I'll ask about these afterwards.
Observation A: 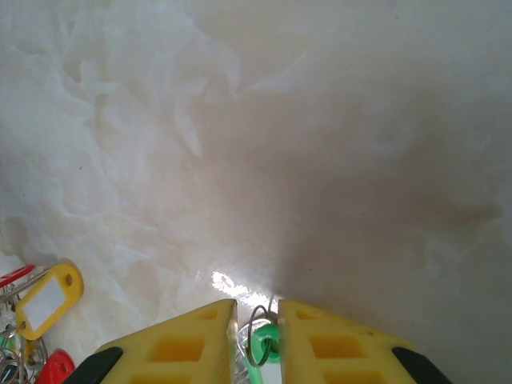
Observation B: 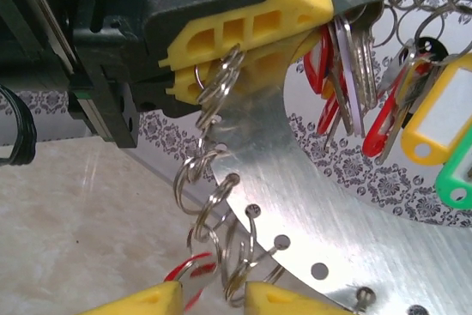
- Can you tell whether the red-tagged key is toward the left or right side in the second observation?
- Right
